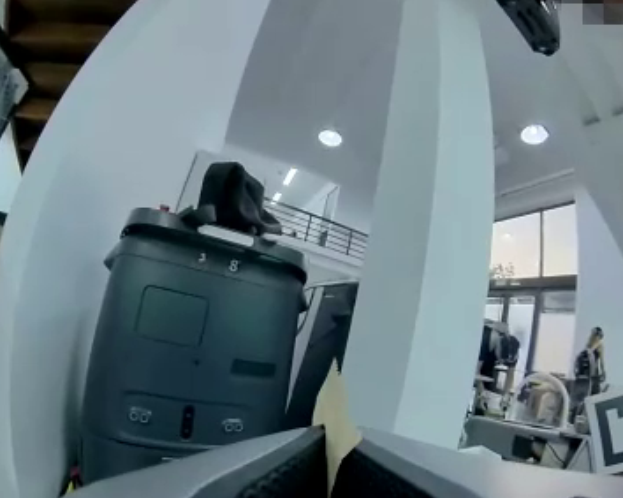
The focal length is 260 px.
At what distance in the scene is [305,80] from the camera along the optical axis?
468.9 cm

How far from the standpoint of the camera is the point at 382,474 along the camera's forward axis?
0.201 ft

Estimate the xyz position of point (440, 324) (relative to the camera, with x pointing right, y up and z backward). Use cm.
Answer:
(24.9, -13.9, -46.1)

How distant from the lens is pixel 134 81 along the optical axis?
66.8 centimetres

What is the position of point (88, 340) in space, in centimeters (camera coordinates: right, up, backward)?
(-80.3, -29.3, -75.9)

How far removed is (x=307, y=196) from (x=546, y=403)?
22.348ft

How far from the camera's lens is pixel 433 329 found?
0.452 m

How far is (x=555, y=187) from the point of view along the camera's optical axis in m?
4.762

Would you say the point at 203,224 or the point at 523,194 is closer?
the point at 203,224

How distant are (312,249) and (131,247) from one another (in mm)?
5801

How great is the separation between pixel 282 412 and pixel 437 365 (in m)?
0.479

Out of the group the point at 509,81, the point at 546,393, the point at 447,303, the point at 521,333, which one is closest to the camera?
the point at 447,303

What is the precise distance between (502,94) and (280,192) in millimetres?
5277

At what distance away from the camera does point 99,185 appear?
676mm

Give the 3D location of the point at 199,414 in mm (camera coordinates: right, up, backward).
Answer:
(-284, -399, -550)

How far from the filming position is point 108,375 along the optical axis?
0.501m

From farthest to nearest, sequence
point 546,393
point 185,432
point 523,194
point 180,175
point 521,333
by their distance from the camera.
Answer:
point 523,194
point 521,333
point 546,393
point 180,175
point 185,432

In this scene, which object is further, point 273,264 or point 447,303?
point 273,264

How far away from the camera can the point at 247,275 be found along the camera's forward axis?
67.2 centimetres

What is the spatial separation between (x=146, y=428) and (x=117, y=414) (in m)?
0.081

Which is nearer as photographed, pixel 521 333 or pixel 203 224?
pixel 203 224

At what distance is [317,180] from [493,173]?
6515 mm

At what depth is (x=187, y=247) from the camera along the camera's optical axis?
626 millimetres
